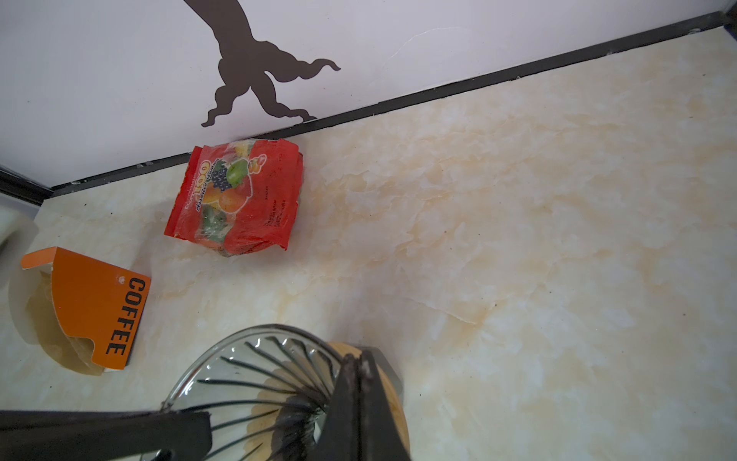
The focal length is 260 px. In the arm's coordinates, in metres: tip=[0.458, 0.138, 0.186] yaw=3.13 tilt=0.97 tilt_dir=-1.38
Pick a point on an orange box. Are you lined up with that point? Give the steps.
Orange box: at (100, 304)
Spot straight below the gripper: (408, 361)
Gap right in the image: about -0.350 m
Gap up in the image: about 0.060 m
Image right, in the arm's axes = (cos(yaw), sin(yaw)) = (cos(3.13), sin(3.13)) = (-1.000, 0.012)
Image up, in the arm's axes = (-sin(yaw), cos(yaw)) = (-0.012, -1.000)
Move = gap right * image right + gap up * image up = -0.350 * (-1.000, 0.012) + 0.060 * (-0.012, -1.000) = (0.349, -0.064) m
New position = tip + move = (0.458, 0.138) + (0.349, -0.064) = (0.807, 0.074) m
Length of the move = sqrt(0.349^2 + (-0.064)^2) = 0.355 m
Lined up (within 0.02 m)? 0.355 >= 0.02, so no
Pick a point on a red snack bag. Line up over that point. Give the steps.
Red snack bag: at (239, 195)
Spot straight below the gripper: (408, 361)
Gap right in the image: about -0.189 m
Gap up in the image: about 0.178 m
Image right, in the arm's axes = (cos(yaw), sin(yaw)) = (cos(3.13), sin(3.13)) = (-1.000, 0.012)
Image up, in the arm's axes = (-sin(yaw), cos(yaw)) = (-0.012, -1.000)
Move = gap right * image right + gap up * image up = -0.189 * (-1.000, 0.012) + 0.178 * (-0.012, -1.000) = (0.187, -0.180) m
New position = tip + move = (0.458, 0.138) + (0.187, -0.180) = (0.645, -0.042) m
Length of the move = sqrt(0.187^2 + (-0.180)^2) = 0.260 m
Lined up to begin with (within 0.02 m)? 0.260 >= 0.02, so no
